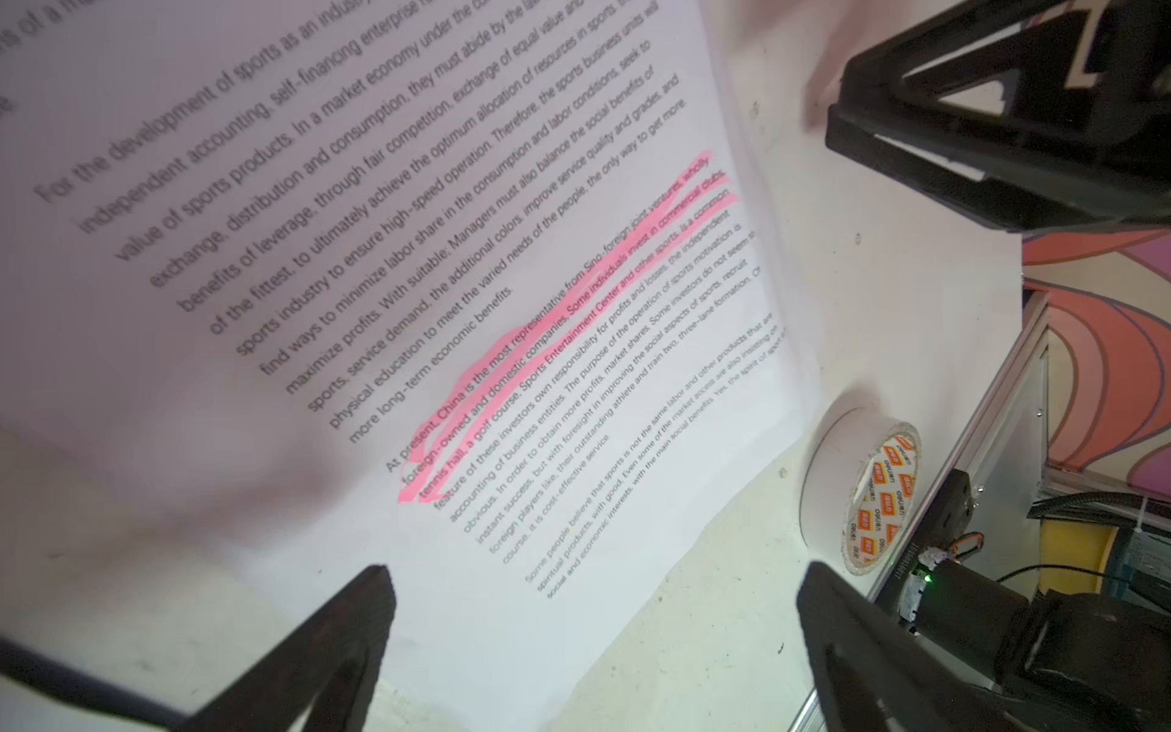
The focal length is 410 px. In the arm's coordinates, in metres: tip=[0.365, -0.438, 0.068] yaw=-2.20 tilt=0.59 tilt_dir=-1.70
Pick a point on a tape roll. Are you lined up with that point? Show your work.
Tape roll: at (863, 468)
Going straight down, the gripper lands at: (506, 496)
Offset right in the picture ≈ 0.193 m
Offset up in the picture ≈ -0.029 m (as if seen from straight overhead; perspective puts the point's pixel above the landing spot)
Picture right, in the arm's axes = (cos(yaw), sin(yaw)) = (cos(-2.20), sin(-2.20)) = (-0.589, -0.808)
Picture up, in the arm's axes = (-sin(yaw), cos(yaw)) = (0.808, -0.589)
Move = offset right * picture right + offset up * picture up = 0.193 * (-0.589, -0.808) + (-0.029) * (0.808, -0.589) = (-0.137, -0.139) m
Target = tip + move = (0.365, -0.438) + (-0.137, -0.139) = (0.228, -0.577) m
Length of the move = sqrt((-0.137)^2 + (-0.139)^2) = 0.195 m
Lined up (within 0.02 m)? 0.195 >= 0.02, so no
